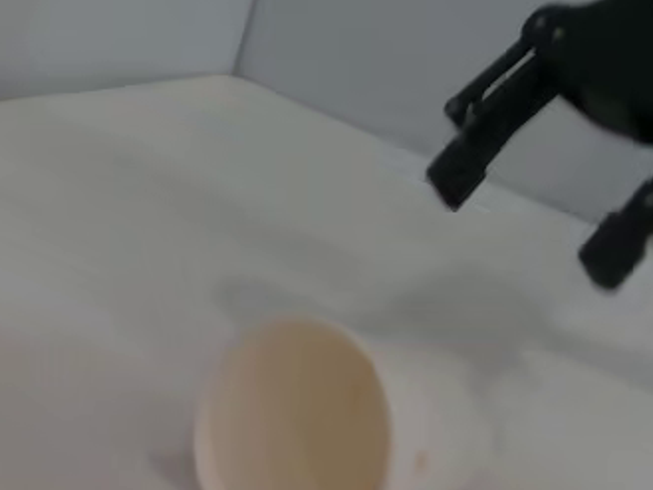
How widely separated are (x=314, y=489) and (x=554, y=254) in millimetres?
445

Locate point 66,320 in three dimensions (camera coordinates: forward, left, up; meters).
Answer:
(0.461, 0.100, -0.029)

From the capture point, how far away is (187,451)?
15.86 inches

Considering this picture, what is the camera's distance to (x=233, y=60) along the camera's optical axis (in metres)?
0.959

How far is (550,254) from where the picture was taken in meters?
0.777

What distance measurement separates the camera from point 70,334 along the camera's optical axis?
17.74 inches

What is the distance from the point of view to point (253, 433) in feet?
1.211

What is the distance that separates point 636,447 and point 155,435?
0.233m

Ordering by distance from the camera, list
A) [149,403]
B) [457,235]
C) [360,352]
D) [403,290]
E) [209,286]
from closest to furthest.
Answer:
[360,352]
[149,403]
[209,286]
[403,290]
[457,235]

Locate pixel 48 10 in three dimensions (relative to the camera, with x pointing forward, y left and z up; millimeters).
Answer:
(712, 167, 141)

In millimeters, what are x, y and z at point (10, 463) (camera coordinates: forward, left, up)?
(361, 94, -65)

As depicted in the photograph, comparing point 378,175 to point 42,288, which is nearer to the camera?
point 42,288

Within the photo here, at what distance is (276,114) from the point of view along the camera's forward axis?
890 millimetres

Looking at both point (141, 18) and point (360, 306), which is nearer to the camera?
point (360, 306)

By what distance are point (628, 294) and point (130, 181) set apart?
316 millimetres

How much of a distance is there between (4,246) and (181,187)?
6.54 inches

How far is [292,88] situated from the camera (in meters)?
0.951

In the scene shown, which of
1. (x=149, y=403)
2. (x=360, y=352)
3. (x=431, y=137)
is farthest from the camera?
(x=431, y=137)

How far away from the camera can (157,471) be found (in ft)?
1.268

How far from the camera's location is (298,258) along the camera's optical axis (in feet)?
2.011

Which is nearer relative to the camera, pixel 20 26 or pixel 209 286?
pixel 209 286

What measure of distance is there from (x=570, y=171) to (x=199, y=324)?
1.491 ft

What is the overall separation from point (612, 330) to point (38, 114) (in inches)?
13.58
